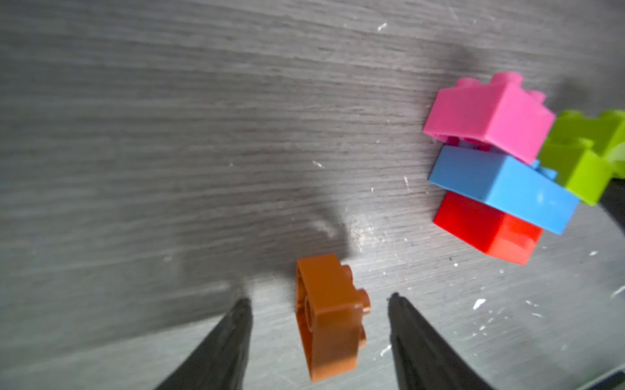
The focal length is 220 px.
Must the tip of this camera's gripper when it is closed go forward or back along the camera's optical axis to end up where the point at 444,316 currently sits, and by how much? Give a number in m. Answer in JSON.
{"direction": "forward", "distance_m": 0.053}

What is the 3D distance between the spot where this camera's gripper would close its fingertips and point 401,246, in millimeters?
56

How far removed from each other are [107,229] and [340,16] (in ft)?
0.352

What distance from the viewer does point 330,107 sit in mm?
87

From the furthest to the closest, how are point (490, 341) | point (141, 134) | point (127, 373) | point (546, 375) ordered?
1. point (546, 375)
2. point (490, 341)
3. point (127, 373)
4. point (141, 134)

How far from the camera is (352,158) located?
96mm

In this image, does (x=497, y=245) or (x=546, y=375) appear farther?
(x=546, y=375)

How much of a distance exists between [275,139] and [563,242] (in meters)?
0.235

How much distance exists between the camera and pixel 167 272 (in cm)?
8.5

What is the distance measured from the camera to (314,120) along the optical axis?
86 millimetres

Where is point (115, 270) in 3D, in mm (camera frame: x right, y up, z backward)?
(-73, -28, -79)

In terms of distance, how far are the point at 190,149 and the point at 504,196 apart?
0.393 feet

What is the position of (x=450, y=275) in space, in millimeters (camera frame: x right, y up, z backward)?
(85, -51, -138)

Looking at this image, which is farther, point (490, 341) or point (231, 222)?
point (490, 341)

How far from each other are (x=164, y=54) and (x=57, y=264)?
0.244 feet

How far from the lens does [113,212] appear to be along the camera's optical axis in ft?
0.242

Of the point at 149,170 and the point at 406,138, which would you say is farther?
the point at 406,138

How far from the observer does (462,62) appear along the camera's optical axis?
100 millimetres

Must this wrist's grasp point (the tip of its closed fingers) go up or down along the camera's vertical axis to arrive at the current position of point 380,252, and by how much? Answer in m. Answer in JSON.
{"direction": "up", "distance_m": 0.019}

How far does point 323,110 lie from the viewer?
3.40 inches

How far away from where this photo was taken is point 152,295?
85mm

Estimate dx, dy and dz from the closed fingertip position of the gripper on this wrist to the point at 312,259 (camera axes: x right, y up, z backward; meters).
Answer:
(-0.002, 0.020, -0.005)

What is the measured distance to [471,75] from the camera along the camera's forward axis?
10.3 cm

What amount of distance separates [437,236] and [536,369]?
0.777 feet

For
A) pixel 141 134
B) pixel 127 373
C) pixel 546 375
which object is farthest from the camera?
pixel 546 375

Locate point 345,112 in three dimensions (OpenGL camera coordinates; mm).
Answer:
(12, 29, -89)

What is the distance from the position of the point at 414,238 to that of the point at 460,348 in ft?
0.372
